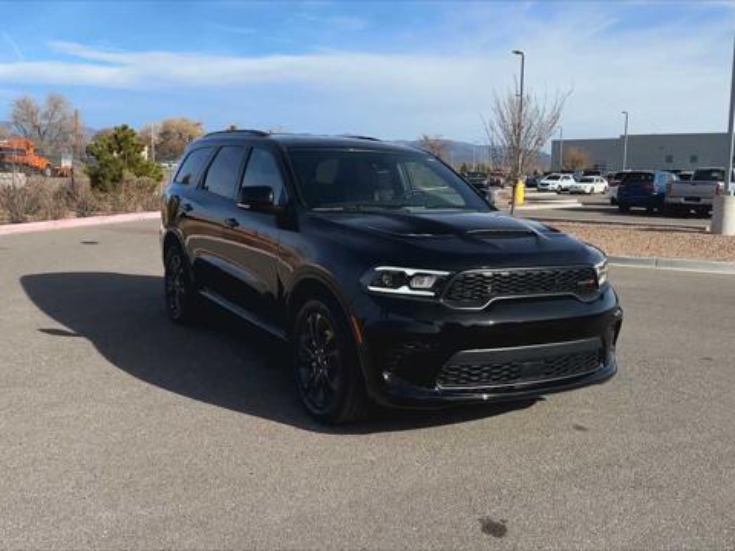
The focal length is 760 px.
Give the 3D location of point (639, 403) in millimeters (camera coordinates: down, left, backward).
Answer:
(867, -1843, -5133)

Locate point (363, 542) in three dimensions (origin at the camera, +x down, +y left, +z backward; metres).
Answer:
(1.13, 0.02, -3.21)

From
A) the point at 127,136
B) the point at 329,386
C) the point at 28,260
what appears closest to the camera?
the point at 329,386

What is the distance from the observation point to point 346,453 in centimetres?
417

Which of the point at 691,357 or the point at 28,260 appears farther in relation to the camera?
the point at 28,260

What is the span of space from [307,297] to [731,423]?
2.78 meters

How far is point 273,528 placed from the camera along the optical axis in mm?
3322

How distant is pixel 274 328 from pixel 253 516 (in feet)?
6.19

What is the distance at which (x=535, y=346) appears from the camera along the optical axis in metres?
4.11

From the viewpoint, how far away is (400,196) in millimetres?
5391

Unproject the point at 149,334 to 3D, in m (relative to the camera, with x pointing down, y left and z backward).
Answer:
(0.54, 1.99, -6.90)

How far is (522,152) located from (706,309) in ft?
48.2

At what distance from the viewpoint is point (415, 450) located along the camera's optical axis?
422 cm

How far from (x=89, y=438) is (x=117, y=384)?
1.05 meters

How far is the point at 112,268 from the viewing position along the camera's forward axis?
36.6 feet

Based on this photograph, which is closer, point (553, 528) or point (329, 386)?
point (553, 528)

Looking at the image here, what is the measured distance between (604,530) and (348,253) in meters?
1.95

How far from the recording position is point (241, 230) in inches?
222

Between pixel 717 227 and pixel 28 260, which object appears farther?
pixel 717 227

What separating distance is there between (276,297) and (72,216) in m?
17.7

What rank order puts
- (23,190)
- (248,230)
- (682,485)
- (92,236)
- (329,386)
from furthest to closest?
(23,190), (92,236), (248,230), (329,386), (682,485)

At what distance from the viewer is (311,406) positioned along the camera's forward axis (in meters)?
4.68

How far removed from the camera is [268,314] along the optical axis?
5270mm
